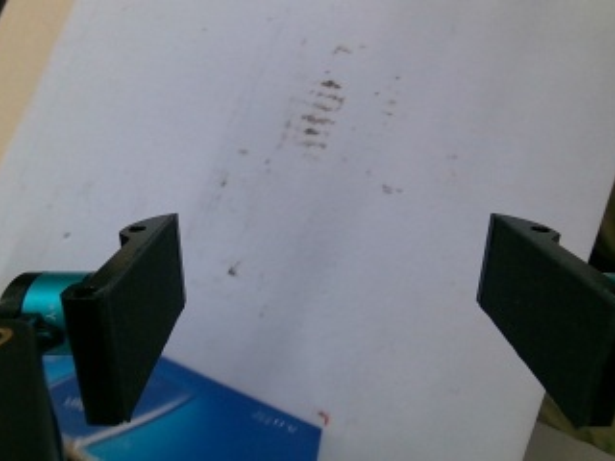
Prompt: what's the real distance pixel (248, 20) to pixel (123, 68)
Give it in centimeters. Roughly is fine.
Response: 12 cm

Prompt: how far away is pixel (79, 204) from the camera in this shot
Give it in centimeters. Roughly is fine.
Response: 37 cm

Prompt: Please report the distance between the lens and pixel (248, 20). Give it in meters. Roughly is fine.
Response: 0.38 m

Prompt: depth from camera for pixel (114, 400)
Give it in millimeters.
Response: 73 mm

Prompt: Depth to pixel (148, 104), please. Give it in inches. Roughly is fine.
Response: 15 in

